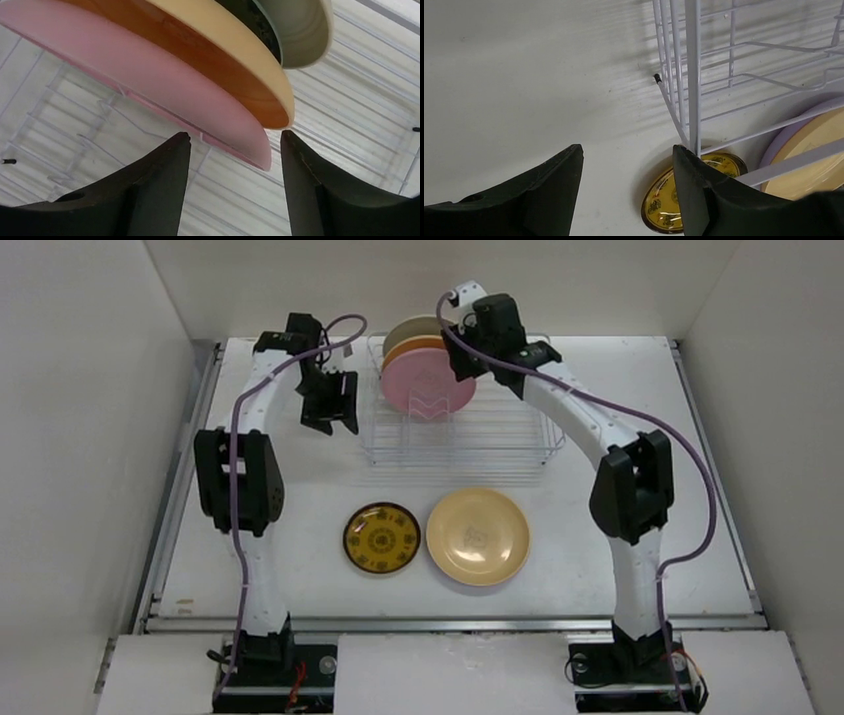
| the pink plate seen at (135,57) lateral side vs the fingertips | left |
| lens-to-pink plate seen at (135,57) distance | 13 cm |
